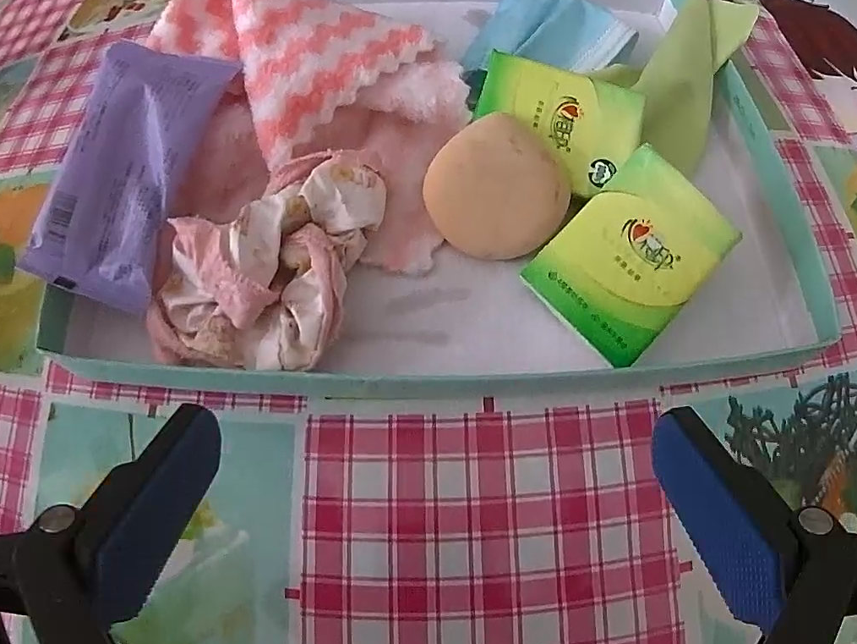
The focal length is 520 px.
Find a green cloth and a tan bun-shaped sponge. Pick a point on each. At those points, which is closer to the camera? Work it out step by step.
Green cloth: at (706, 31), depth ~ 21.8 cm
Tan bun-shaped sponge: at (494, 191), depth ~ 17.4 cm
Comparison: 17.4 < 21.8
Closer to the camera: tan bun-shaped sponge
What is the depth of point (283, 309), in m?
0.165
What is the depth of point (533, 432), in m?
0.163
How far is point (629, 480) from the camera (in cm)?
15.3
